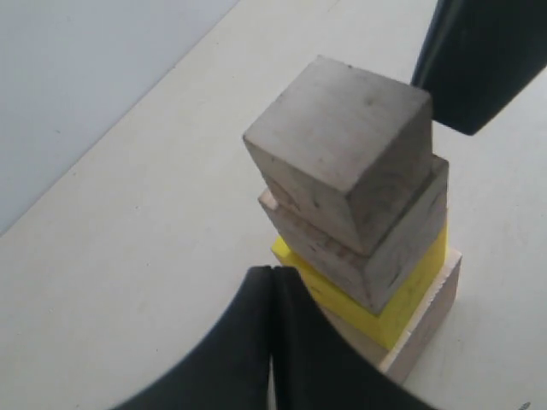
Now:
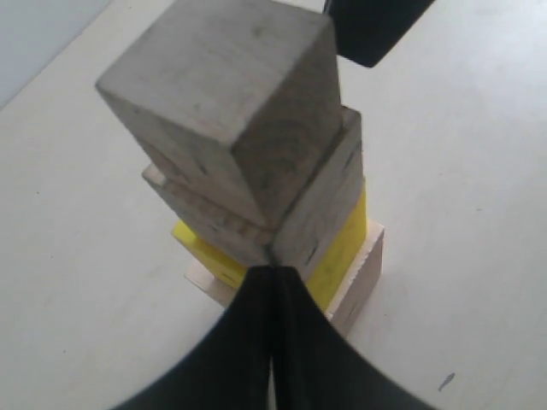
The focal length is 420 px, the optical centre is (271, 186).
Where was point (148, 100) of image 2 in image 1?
[283, 153]
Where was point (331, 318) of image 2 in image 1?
[409, 336]
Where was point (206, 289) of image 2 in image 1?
hidden
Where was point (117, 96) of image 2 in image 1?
[260, 148]
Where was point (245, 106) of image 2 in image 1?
[358, 162]
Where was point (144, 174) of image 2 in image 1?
[259, 199]
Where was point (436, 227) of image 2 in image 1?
[516, 258]
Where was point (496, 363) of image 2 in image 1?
out of view
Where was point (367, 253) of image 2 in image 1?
[445, 278]
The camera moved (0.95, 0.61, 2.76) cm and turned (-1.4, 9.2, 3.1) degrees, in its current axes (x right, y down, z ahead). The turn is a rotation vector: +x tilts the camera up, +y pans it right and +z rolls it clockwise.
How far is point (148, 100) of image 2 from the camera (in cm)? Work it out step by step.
In image 1: (283, 153)
Lens distortion: small
Corrected for the turn = (283, 153) rotated by (1.4, -9.2, -3.1) degrees = (213, 144)
Parallax in x = 213 - 148 = 65 px
Pixels from centre = 213 - 271 = -58 px
Depth = (focal length * move right - pixels from centre * move ahead) / parallax = (420 * 0.95 - (-58) * 2.76) / 65 = (399 - (-160.08)) / 65 = 559.08 / 65 = 8.6 cm
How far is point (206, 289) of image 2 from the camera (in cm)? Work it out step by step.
In image 1: hidden, so can't triangulate
Depth ≈ 22.2 cm
